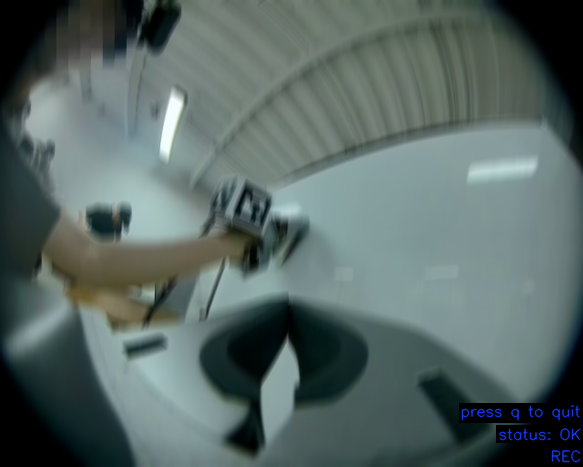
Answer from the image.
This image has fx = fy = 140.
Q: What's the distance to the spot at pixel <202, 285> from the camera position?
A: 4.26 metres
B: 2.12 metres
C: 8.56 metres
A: B
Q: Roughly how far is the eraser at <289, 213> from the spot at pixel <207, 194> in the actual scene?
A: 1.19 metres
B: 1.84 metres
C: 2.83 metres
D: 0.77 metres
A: C
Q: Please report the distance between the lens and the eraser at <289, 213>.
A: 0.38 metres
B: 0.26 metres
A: A
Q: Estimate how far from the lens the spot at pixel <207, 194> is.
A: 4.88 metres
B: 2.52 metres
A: B
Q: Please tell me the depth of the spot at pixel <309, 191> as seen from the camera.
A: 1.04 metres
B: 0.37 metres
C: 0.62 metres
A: B
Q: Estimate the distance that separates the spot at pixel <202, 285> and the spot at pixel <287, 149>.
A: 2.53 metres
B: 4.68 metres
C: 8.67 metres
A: A
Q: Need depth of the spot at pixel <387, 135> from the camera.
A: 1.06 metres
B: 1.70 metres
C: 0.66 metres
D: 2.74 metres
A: A
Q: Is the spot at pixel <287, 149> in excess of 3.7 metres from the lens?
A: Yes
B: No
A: B
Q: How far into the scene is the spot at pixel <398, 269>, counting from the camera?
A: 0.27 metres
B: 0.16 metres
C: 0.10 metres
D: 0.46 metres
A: B
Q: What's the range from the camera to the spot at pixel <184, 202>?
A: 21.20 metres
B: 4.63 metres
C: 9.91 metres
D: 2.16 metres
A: D
